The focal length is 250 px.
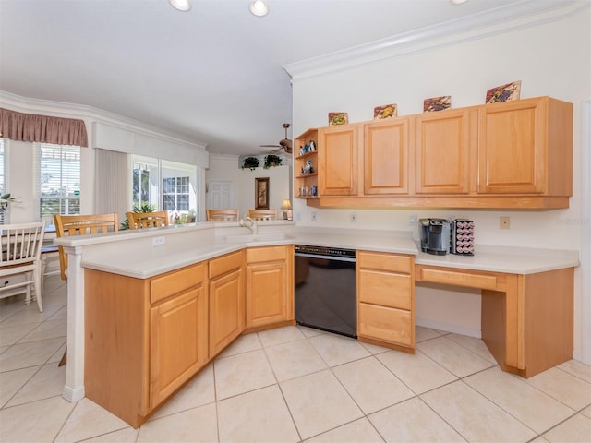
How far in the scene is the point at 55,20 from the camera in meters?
2.28

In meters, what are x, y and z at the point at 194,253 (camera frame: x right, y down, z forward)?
(-0.75, 0.23, 1.83)

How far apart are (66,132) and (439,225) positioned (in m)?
5.65

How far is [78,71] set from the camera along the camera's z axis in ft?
10.3

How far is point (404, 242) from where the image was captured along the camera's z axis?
233 cm

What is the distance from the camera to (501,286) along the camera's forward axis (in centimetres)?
179

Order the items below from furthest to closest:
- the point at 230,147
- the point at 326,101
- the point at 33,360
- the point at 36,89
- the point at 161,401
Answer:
the point at 230,147 > the point at 36,89 > the point at 326,101 > the point at 33,360 > the point at 161,401

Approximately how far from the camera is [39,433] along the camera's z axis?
1.33m

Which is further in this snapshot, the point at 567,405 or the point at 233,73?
the point at 233,73

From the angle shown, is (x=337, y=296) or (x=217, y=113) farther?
(x=217, y=113)

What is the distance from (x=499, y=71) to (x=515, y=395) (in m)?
2.54

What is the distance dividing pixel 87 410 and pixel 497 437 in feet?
7.58

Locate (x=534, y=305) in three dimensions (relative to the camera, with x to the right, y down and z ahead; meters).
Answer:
(1.71, 0.61, 1.78)

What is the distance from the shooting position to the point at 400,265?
2.03m

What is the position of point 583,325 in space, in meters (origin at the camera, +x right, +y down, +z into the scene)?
(2.24, 0.81, 1.93)

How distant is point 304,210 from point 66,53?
321cm

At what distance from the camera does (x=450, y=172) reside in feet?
6.90

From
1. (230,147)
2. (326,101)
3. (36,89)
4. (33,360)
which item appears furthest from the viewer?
(230,147)

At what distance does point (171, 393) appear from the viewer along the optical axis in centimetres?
150

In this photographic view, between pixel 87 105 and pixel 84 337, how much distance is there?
4422 millimetres

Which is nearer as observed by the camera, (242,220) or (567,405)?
(567,405)

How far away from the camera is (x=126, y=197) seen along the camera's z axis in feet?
16.2

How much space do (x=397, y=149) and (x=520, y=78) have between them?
114 cm
